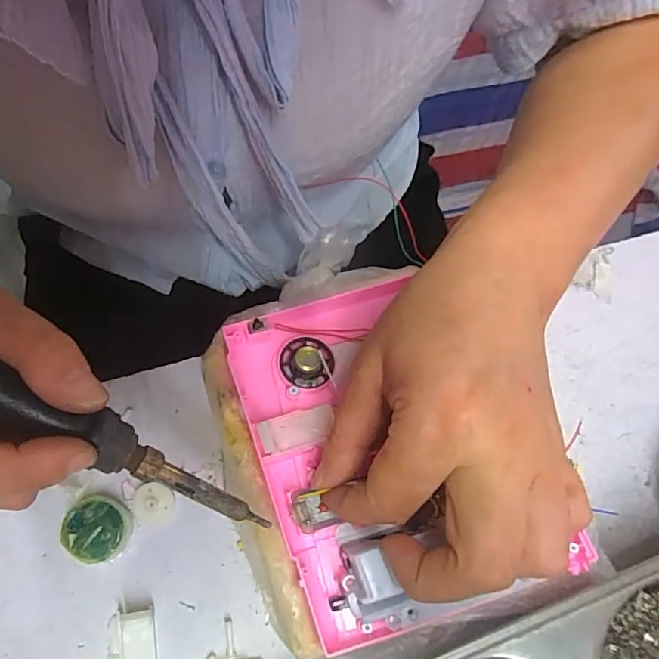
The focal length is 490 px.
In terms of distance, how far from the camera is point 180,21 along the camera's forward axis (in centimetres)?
21.1

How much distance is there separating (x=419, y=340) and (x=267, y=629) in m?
0.17

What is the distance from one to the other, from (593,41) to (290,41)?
6.43 inches

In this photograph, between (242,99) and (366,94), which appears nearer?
(242,99)

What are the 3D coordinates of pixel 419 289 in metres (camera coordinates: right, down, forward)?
(0.034, -0.014, 0.207)

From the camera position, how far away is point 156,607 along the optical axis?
0.747 ft

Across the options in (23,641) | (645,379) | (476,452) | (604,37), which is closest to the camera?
(476,452)

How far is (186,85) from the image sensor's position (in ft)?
0.74

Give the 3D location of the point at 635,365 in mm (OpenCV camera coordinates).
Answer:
(186, 27, 335)

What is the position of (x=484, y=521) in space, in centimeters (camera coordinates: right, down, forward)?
(4.9, 6.4, 16.2)

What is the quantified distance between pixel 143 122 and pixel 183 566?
0.695 feet

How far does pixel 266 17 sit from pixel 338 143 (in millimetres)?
72

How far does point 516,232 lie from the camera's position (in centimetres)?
21.7

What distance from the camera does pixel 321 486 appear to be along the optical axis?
0.21 meters

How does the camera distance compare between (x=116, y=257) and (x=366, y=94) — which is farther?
(x=116, y=257)

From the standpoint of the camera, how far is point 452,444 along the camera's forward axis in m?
0.17

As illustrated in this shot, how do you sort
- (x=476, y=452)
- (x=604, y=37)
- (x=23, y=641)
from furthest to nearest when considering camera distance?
(x=604, y=37) → (x=23, y=641) → (x=476, y=452)

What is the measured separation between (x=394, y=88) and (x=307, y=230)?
0.08 meters

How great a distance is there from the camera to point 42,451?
0.446 ft

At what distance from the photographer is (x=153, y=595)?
230 millimetres

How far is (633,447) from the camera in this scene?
12.03 inches

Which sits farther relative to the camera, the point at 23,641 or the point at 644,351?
the point at 644,351

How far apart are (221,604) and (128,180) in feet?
0.73
